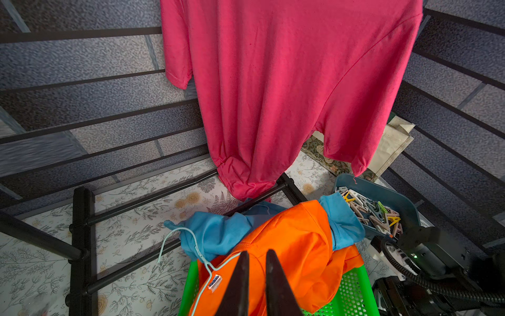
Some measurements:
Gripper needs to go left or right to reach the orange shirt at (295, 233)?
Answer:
Right
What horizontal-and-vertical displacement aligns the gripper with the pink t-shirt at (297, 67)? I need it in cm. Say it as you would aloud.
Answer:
Right: seven centimetres, up: eight centimetres
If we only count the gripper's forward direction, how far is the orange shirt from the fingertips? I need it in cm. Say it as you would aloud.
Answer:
Seventeen centimetres
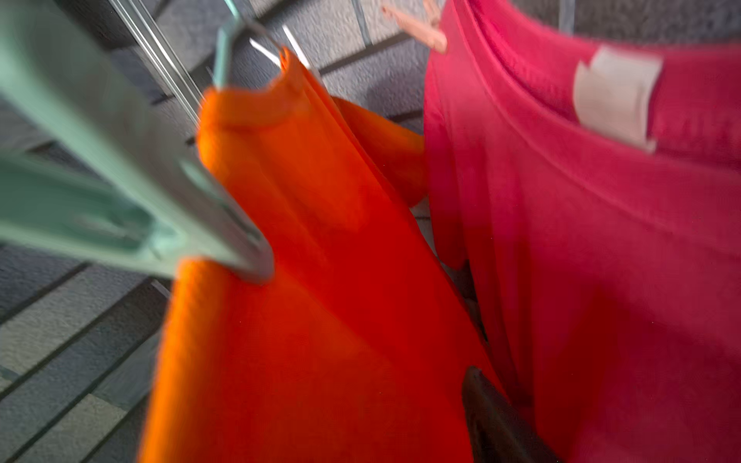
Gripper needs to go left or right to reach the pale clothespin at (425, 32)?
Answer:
Right
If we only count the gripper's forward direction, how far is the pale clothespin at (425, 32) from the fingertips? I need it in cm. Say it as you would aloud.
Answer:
Nineteen centimetres
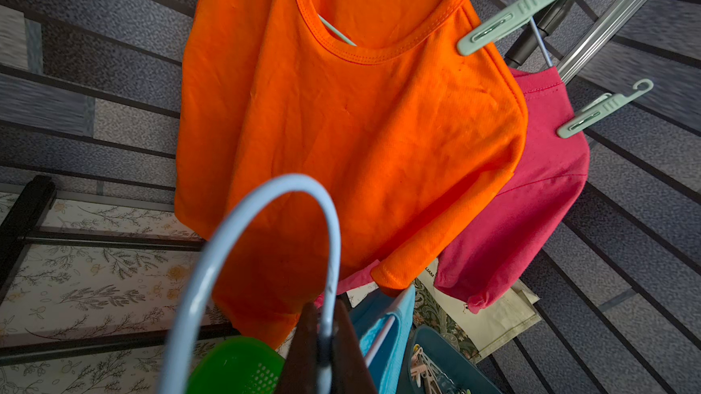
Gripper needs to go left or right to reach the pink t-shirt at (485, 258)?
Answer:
Right
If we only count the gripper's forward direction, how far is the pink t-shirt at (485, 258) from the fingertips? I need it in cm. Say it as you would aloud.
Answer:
Twenty-one centimetres
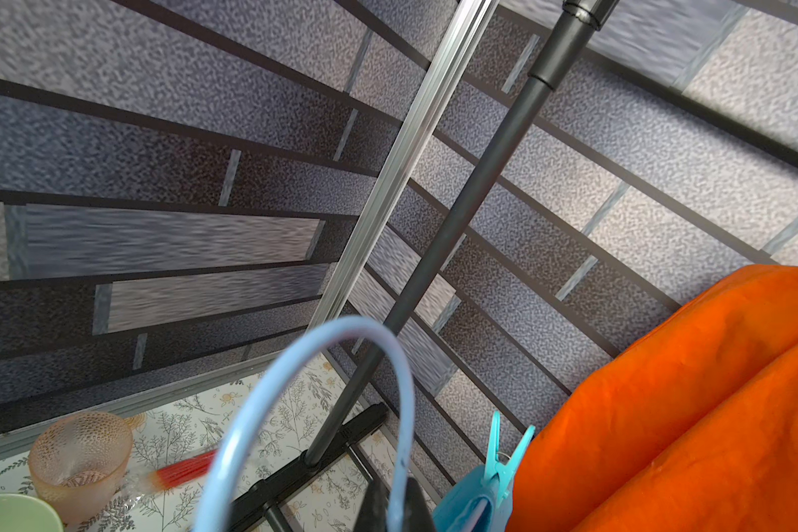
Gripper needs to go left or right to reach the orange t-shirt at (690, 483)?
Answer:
Right
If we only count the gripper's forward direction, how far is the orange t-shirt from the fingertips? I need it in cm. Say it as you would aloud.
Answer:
Twelve centimetres
